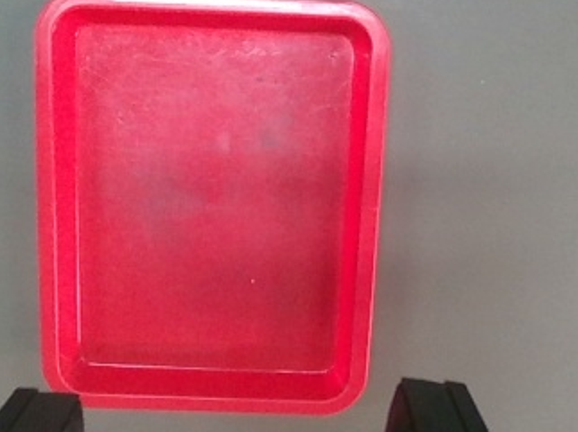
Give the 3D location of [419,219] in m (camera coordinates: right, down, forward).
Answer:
(0.107, 0.002, 0.573)

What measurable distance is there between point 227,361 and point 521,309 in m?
0.25

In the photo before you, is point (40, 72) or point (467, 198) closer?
point (40, 72)

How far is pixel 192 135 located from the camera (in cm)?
55.1

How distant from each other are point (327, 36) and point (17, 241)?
0.30m

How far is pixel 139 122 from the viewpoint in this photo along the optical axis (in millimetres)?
548

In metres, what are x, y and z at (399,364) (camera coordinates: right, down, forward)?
(0.095, 0.127, 0.603)

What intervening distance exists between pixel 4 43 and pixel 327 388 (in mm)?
381

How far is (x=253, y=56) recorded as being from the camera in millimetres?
538

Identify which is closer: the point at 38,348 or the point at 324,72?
the point at 324,72

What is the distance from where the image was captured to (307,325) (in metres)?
0.59

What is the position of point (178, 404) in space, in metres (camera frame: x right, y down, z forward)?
(-0.091, 0.155, 0.581)

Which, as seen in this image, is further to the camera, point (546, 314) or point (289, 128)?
point (546, 314)

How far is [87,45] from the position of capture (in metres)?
0.53

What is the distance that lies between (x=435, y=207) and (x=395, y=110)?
0.284ft

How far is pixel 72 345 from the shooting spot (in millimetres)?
585

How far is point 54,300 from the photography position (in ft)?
1.82

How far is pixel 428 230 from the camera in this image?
0.57 meters

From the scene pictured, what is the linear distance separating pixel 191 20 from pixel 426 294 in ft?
0.97

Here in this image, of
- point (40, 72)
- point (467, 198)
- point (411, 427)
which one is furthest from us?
point (467, 198)

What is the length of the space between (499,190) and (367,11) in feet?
0.61

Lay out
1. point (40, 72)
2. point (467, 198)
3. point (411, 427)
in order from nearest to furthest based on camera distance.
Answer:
point (411, 427) < point (40, 72) < point (467, 198)

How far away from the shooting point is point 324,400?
582 mm
